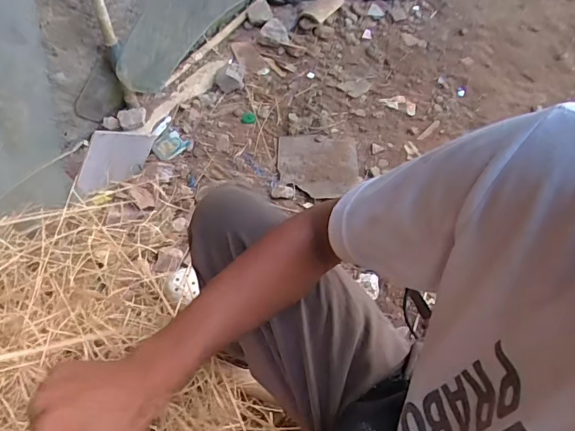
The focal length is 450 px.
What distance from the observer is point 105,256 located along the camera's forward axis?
95.0 cm

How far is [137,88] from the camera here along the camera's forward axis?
4.024 feet

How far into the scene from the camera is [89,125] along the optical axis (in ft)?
3.79

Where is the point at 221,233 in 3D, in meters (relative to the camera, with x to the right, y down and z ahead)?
(-0.075, 0.020, 0.506)

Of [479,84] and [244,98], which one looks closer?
[244,98]

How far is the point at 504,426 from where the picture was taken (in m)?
0.29

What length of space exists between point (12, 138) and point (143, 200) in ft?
0.99

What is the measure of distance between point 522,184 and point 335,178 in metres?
0.90

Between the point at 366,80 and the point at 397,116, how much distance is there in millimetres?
195

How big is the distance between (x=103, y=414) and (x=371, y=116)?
1.16 meters

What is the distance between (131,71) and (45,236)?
0.51m

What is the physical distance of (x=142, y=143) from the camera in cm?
111.4

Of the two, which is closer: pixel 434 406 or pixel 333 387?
pixel 434 406

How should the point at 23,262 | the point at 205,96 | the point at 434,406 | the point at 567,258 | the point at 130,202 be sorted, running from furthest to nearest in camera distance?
the point at 205,96 → the point at 130,202 → the point at 23,262 → the point at 434,406 → the point at 567,258

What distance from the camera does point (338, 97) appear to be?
1355 mm

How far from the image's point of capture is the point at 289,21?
1554mm

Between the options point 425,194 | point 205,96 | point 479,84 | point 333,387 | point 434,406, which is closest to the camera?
point 425,194

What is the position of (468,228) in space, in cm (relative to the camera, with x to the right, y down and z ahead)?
(12.5, 0.9, 30.9)

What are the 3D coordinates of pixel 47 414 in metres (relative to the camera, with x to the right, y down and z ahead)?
(-0.169, 0.140, 0.316)

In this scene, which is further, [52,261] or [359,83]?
[359,83]

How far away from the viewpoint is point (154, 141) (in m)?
1.16

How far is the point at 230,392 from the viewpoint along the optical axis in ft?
2.59

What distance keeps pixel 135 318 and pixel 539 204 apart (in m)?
0.74
